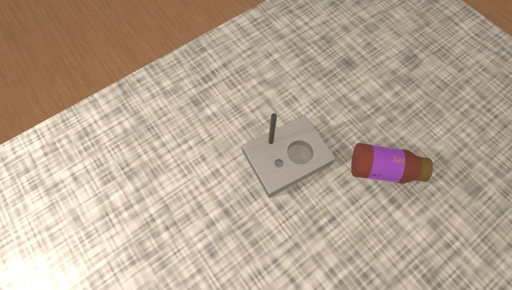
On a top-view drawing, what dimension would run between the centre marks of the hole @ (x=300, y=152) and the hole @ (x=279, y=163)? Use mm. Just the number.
31
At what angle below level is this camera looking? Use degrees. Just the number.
66
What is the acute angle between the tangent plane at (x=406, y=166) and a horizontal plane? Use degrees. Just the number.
23
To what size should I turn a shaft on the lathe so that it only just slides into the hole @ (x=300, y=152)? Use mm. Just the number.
33
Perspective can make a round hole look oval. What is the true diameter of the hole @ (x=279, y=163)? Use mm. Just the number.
11
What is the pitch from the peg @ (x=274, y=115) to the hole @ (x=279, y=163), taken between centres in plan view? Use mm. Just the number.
31
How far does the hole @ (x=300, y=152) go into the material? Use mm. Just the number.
13
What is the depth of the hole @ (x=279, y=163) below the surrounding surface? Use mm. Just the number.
7
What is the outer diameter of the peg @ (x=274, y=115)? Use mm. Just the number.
7
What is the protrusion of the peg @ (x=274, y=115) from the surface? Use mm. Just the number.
67
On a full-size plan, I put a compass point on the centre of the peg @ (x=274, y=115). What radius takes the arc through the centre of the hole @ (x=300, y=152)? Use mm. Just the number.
39
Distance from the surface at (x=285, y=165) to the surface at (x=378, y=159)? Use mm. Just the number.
110
